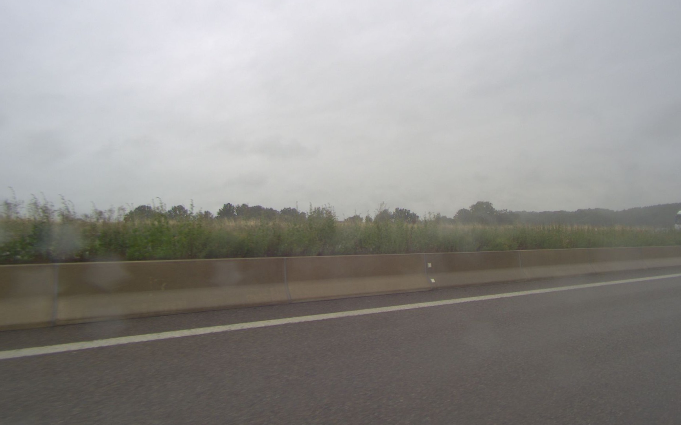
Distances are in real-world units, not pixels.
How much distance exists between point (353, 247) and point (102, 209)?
518 cm

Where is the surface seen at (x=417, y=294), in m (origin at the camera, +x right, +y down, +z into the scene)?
(1.61, 1.64, 8.10)

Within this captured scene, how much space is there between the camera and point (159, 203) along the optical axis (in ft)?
23.1

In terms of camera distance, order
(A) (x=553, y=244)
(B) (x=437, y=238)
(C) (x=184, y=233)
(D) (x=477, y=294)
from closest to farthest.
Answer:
(C) (x=184, y=233), (D) (x=477, y=294), (B) (x=437, y=238), (A) (x=553, y=244)

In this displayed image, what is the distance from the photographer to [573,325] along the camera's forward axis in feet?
18.5

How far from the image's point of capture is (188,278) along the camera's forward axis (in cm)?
627

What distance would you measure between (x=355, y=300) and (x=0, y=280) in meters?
5.40

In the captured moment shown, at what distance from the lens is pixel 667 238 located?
16115 mm

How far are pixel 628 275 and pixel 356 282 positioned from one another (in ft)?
29.4

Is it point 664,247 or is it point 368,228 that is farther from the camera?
point 664,247

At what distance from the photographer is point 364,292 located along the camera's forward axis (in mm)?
7845

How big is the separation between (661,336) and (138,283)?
297 inches

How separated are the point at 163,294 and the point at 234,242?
5.31 feet

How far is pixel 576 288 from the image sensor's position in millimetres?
9226

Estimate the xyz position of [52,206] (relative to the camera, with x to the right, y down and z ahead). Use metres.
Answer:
(-4.81, -0.10, 6.38)

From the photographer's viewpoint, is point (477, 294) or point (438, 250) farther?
point (438, 250)

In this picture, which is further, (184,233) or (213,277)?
(184,233)

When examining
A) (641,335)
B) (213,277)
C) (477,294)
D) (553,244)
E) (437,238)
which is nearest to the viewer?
(641,335)

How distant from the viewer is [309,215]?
8.58 metres

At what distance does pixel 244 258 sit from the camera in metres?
6.88

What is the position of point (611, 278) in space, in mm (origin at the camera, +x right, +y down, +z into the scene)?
(7497, 1770, 10847)

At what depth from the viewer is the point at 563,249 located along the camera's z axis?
39.3ft

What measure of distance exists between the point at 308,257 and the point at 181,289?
240 centimetres
